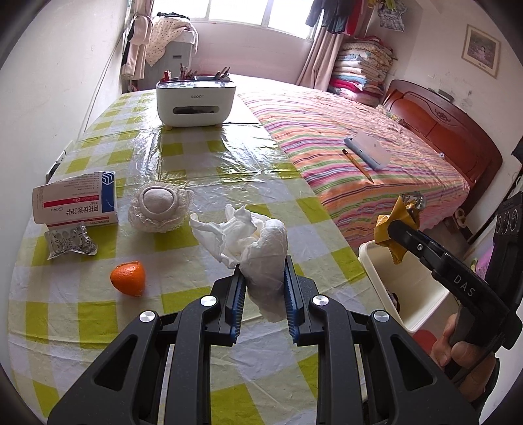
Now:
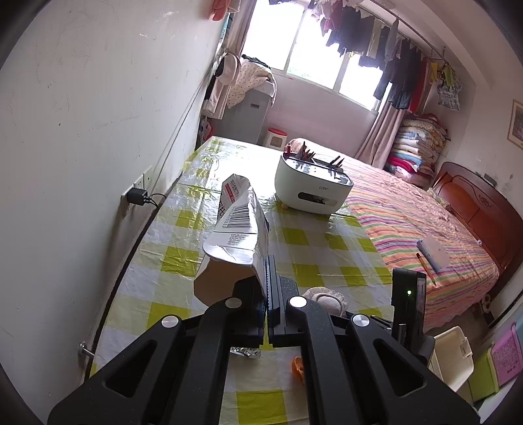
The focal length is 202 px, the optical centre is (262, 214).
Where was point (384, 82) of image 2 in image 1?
[316, 9]
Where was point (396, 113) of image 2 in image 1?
[334, 38]
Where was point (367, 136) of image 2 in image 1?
[305, 64]
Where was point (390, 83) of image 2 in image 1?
[322, 10]
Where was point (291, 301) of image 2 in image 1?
moved
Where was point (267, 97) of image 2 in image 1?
[188, 45]
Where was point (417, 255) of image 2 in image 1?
[344, 152]
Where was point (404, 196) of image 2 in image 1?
[342, 108]
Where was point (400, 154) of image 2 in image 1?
[343, 76]
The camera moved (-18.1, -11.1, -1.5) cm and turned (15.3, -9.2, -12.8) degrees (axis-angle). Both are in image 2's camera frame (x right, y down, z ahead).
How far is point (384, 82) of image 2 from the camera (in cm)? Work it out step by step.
Match in image 1: (316, 9)
Lens distortion: too large to triangulate
Depth by eye ~ 180.5 cm
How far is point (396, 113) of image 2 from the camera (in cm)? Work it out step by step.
Match in image 1: (334, 38)
Lens distortion: too large to triangulate
Depth by eye ~ 215.9 cm
